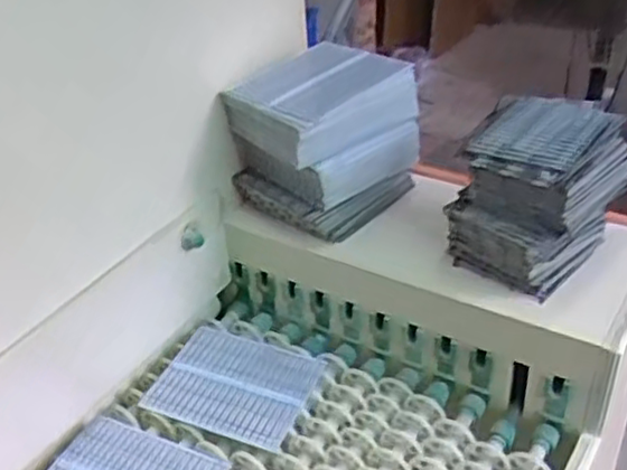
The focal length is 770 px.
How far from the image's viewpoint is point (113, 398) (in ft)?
2.457

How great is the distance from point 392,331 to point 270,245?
0.491ft

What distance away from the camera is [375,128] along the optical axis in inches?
29.07

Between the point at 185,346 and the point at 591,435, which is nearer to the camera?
the point at 591,435

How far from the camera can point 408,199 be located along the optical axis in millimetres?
838

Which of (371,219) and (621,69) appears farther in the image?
(621,69)

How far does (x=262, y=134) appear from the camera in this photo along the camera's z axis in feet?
2.394

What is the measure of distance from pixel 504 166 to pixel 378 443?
0.270m

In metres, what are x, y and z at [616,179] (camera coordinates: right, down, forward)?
(0.260, -0.048, 0.673)

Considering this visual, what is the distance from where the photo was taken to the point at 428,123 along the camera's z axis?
277.7cm

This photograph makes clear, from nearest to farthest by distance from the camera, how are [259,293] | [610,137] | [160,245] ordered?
[610,137], [160,245], [259,293]

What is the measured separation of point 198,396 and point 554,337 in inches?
12.93

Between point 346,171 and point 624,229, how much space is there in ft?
0.914

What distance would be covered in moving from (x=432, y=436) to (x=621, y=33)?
2.131 metres

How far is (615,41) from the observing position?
7.968 ft

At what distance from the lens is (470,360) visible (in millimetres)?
723

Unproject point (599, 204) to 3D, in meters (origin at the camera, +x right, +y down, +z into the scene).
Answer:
(0.244, -0.026, 0.667)

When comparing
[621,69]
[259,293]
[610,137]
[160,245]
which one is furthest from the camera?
[621,69]

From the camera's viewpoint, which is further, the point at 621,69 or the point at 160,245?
the point at 621,69

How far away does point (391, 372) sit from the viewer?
0.788 m

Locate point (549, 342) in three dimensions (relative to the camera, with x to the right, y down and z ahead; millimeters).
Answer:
(198, 91, 655)

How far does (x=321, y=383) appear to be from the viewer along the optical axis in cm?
75.0

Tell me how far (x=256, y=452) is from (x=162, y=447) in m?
0.085
